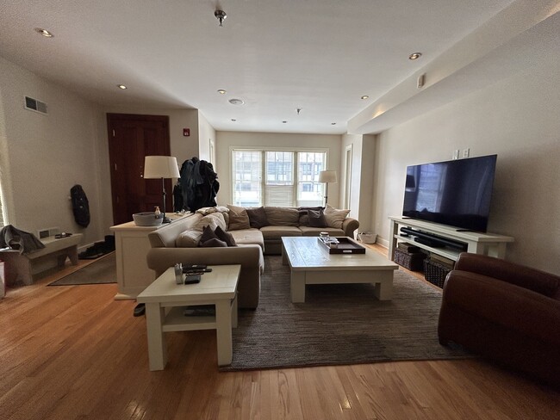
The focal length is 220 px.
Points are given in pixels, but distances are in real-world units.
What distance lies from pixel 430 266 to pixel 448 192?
97 cm

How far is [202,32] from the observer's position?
2002 millimetres

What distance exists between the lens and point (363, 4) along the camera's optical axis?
168cm

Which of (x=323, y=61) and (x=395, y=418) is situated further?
(x=323, y=61)

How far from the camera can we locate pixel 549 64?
6.55ft

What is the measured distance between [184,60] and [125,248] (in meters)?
2.13

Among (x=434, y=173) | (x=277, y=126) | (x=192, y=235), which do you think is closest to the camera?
(x=192, y=235)

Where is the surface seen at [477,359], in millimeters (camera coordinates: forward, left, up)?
(1599, -1413, -1068)

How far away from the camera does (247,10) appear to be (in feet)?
5.76

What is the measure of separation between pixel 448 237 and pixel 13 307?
4.74 meters

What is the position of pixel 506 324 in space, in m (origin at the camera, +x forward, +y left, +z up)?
(1.37, -1.38, -0.70)

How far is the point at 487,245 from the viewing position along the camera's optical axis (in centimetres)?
235

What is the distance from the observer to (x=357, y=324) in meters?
1.97

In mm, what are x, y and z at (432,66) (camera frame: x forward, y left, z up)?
(2420, -1645, 1552)

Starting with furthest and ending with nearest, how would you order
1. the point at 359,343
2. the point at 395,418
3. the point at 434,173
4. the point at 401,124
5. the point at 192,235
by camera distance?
the point at 401,124 → the point at 434,173 → the point at 192,235 → the point at 359,343 → the point at 395,418

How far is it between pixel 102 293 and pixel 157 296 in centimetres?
171

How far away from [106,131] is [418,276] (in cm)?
570

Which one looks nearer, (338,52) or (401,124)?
(338,52)

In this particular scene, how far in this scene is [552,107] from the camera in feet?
6.53

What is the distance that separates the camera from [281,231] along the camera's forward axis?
12.8 ft

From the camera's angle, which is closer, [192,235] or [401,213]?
[192,235]

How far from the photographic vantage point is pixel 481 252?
2.29 metres

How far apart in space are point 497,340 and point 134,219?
3.14 meters
